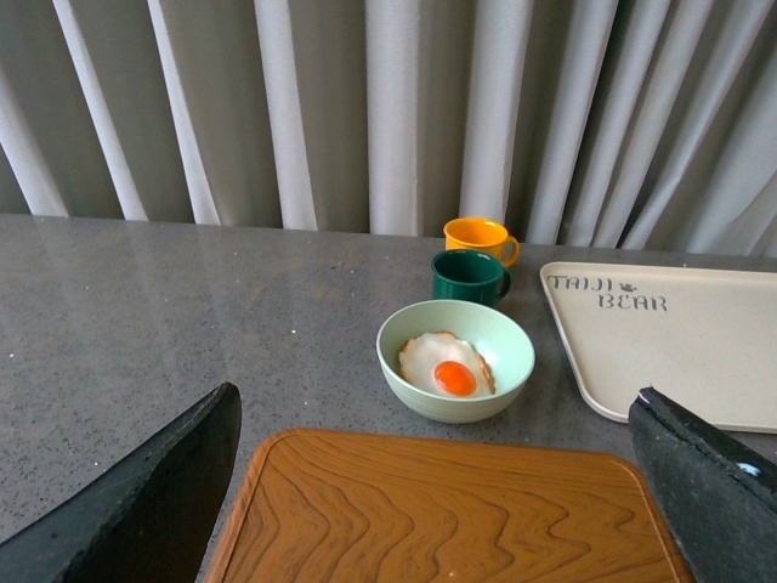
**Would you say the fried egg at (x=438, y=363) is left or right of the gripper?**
right

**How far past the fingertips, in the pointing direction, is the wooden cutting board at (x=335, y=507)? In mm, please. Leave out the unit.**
136

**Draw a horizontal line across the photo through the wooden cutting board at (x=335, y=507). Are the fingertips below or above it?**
above

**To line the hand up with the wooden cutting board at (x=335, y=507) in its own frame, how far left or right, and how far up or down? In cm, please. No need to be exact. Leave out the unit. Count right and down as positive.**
-4, 22

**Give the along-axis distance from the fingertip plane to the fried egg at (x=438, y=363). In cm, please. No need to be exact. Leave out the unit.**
27

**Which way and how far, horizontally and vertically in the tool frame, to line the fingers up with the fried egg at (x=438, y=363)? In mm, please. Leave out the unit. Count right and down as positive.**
37, 196

